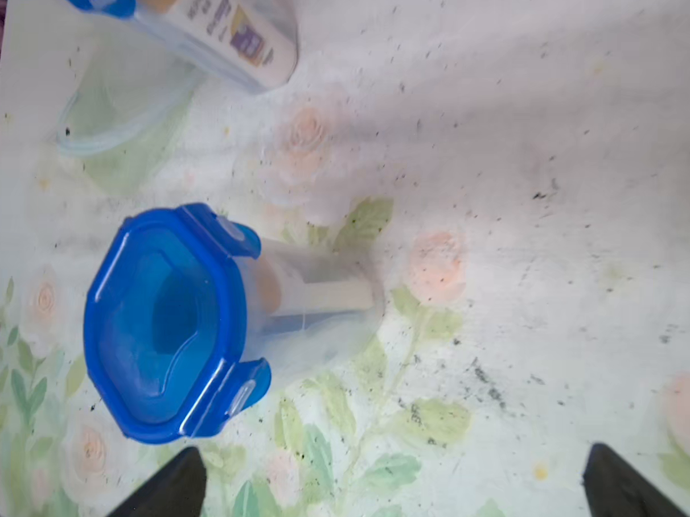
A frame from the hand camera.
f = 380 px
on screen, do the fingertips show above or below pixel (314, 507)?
The fingertips appear above pixel (314, 507) in the photo.
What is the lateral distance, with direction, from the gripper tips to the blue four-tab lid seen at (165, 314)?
Estimate: 9.5 centimeters left.
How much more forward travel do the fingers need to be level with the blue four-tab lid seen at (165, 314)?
Still 6.6 centimeters.
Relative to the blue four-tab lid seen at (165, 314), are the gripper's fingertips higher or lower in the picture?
The gripper's fingertips are lower in the picture.
